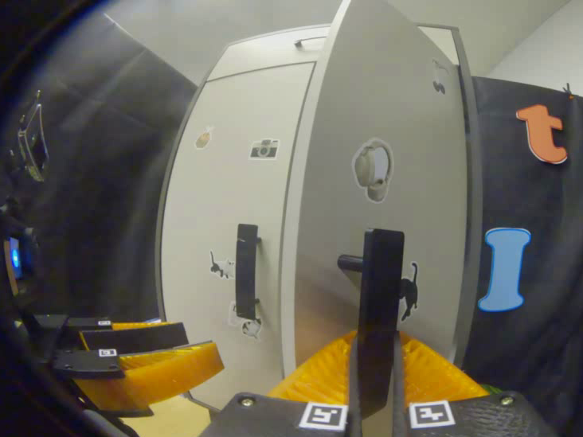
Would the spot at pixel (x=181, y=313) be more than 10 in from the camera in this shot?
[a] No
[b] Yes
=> [b] Yes
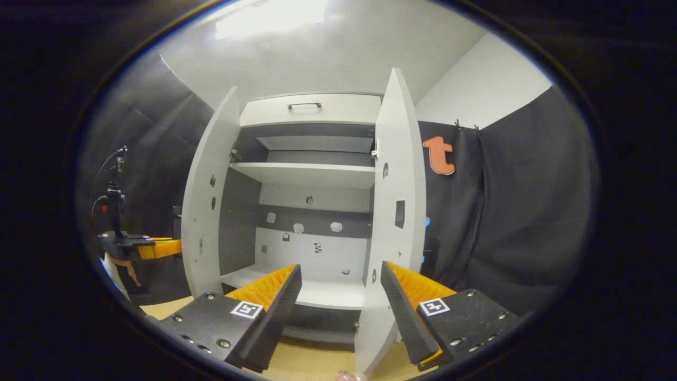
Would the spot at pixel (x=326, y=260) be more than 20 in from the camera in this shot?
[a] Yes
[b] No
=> [a] Yes
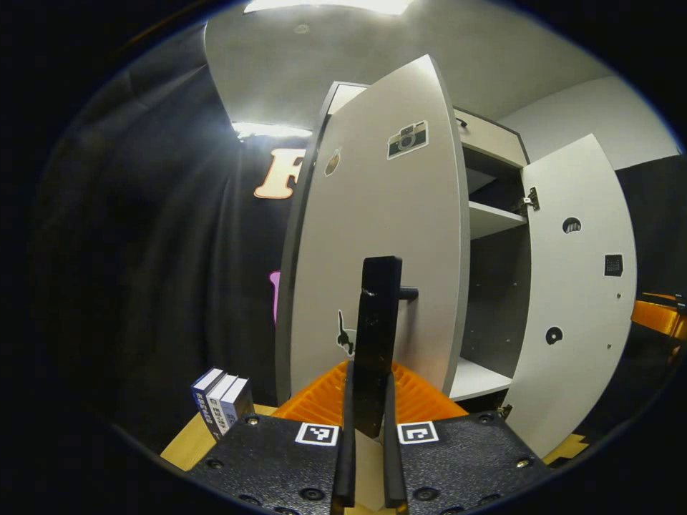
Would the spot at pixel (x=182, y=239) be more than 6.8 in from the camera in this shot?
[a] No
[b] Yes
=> [b] Yes
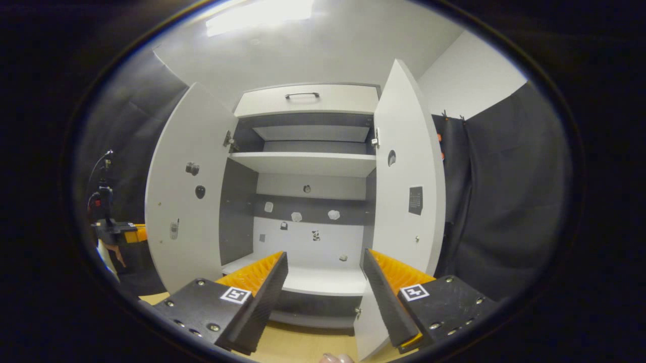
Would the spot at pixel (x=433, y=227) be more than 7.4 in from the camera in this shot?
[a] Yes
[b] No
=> [b] No
